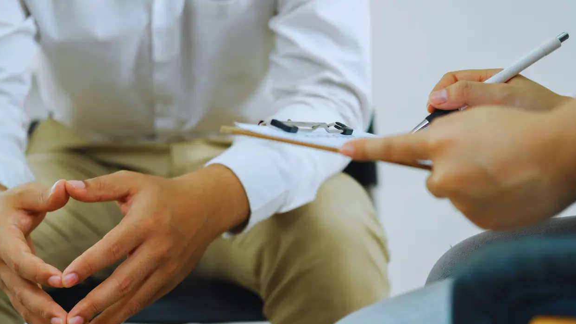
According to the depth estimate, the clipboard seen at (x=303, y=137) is 76.0cm from the camera.
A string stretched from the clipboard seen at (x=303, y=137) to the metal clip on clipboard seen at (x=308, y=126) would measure 9.4cm.
